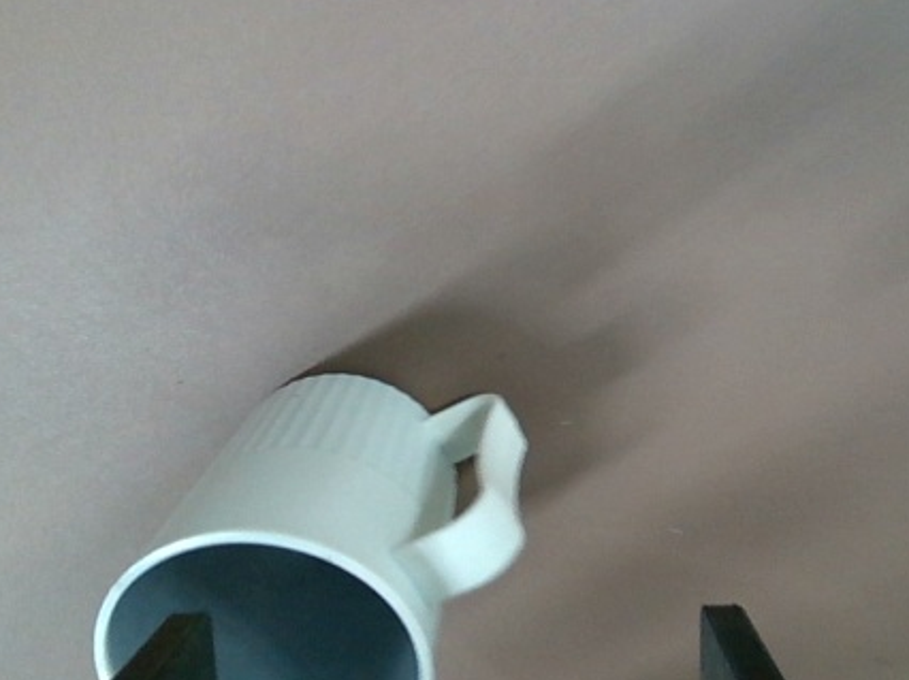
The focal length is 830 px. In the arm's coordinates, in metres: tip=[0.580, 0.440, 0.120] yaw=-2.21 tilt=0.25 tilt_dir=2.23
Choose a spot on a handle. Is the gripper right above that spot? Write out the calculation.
Handle: at (476, 546)
Spot straight below the gripper: (482, 505)
Gap right in the image: about -0.001 m
Gap up in the image: about -0.010 m
Image right, in the arm's axes = (cos(yaw), sin(yaw)) = (cos(-2.21), sin(-2.21)) = (-0.597, -0.803)
Image up, in the arm's axes = (-sin(yaw), cos(yaw)) = (0.803, -0.597)
Move = gap right * image right + gap up * image up = -0.001 * (-0.597, -0.803) + (-0.010) * (0.803, -0.597) = (-0.007, 0.007) m
Goal = tip + move = (0.580, 0.440) + (-0.007, 0.007) = (0.573, 0.447) m
Distance to move = sqrt((-0.007)^2 + 0.007^2) = 0.010 m
Lined up (within 0.02 m)? 0.010 < 0.02, so yes
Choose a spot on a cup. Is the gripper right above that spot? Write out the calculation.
Cup: at (321, 542)
Spot straight below the gripper: (482, 505)
Gap right in the image: about -0.033 m
Gap up in the image: about 0.006 m (measured parallel to the ground, though from here the point appears below the landing spot)
Image right, in the arm's axes = (cos(yaw), sin(yaw)) = (cos(-2.21), sin(-2.21)) = (-0.597, -0.803)
Image up, in the arm's axes = (-sin(yaw), cos(yaw)) = (0.803, -0.597)
Move = gap right * image right + gap up * image up = -0.033 * (-0.597, -0.803) + 0.006 * (0.803, -0.597) = (0.025, 0.023) m
Goal = tip + move = (0.580, 0.440) + (0.025, 0.023) = (0.605, 0.463) m
Distance to move = sqrt(0.025^2 + 0.023^2) = 0.034 m
Lined up (within 0.02 m)? 0.034 >= 0.02, so no
